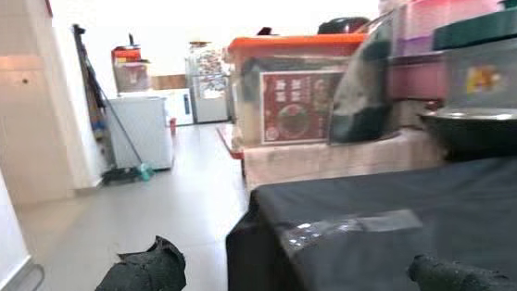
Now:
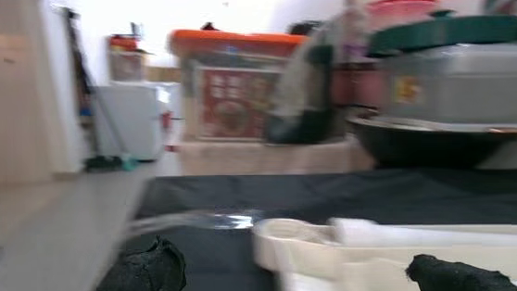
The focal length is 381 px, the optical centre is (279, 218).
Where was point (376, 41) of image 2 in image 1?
[447, 34]
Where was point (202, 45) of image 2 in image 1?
[263, 51]
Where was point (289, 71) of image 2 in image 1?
[350, 70]
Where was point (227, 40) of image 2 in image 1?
[287, 44]
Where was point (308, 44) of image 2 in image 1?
[367, 41]
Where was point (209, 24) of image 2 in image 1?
[266, 29]
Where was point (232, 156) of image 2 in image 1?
[297, 158]
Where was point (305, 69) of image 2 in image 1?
[364, 67]
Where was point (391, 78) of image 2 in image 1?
[463, 69]
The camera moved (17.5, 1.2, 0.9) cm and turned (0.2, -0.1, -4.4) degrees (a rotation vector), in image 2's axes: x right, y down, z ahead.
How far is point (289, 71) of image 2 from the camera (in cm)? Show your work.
In image 1: (350, 70)
Lens distortion: small
With the camera's turn undone = (350, 70) rotated by (-0.2, 0.1, 4.4) degrees = (362, 77)
Disparity in x = 362 - 289 = 73 px
Pixels from centre = 362 - 279 = 83 px
Depth = (focal length · move right - pixels from centre · move ahead) / disparity = (381 · 17.5 - 83 · 0.9) / 73 = (6667.5 - 74.7) / 73 = 6592.8 / 73 = 90.3 cm
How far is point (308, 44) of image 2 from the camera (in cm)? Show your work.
In image 1: (367, 41)
Lens distortion: small
With the camera's turn undone = (367, 41) rotated by (-0.2, 0.1, 4.4) degrees = (381, 50)
Disparity in x = 381 - 308 = 73 px
Pixels from centre = 381 - 279 = 102 px
Depth = (focal length · move right - pixels from centre · move ahead) / disparity = (381 · 17.5 - 102 · 0.9) / 73 = (6667.5 - 91.8) / 73 = 6575.7 / 73 = 90.1 cm
